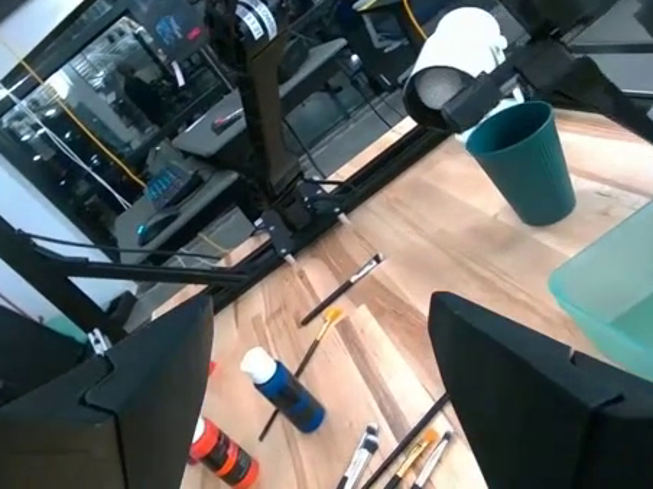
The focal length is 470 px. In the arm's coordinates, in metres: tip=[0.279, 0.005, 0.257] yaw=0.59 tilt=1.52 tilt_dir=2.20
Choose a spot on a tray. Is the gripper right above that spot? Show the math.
Tray: pixel (636, 289)
Spot straight below the gripper: below the picture
Gap right in the picture ≈ 0.125 m
Gap up in the picture ≈ 0.207 m
Picture right, in the arm's axes = (cos(yaw), sin(yaw)) = (cos(0.59), sin(0.59)) = (0.831, 0.556)
Picture up, in the arm's axes = (-sin(yaw), cos(yaw)) = (-0.556, 0.831)
Move = gap right × picture right + gap up × picture up = 0.125 × (0.831, 0.556) + 0.207 × (-0.556, 0.831) = (-0.011, 0.242) m
Target = tip + move = (0.279, 0.005) + (-0.011, 0.242) = (0.268, 0.247) m
Length of the move = √((-0.011)² + 0.242²) = 0.242 m
Lined up (within 0.02 m)? 0.242 ≥ 0.02, so no
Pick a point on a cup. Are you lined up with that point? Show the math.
Cup: pixel (523, 160)
Spot straight below the gripper: below the picture
Gap right in the picture ≈ 0.129 m
Gap up in the picture ≈ 0.322 m
Picture right, in the arm's axes = (cos(yaw), sin(yaw)) = (cos(0.59), sin(0.59)) = (0.831, 0.556)
Picture up, in the arm's axes = (-sin(yaw), cos(yaw)) = (-0.556, 0.831)
Move = gap right × picture right + gap up × picture up = 0.129 × (0.831, 0.556) + 0.322 × (-0.556, 0.831) = (-0.072, 0.339) m
Target = tip + move = (0.279, 0.005) + (-0.072, 0.339) = (0.207, 0.344) m
Length of the move = √((-0.072)² + 0.339²) = 0.347 m
Lined up (within 0.02 m)? 0.347 ≥ 0.02, so no
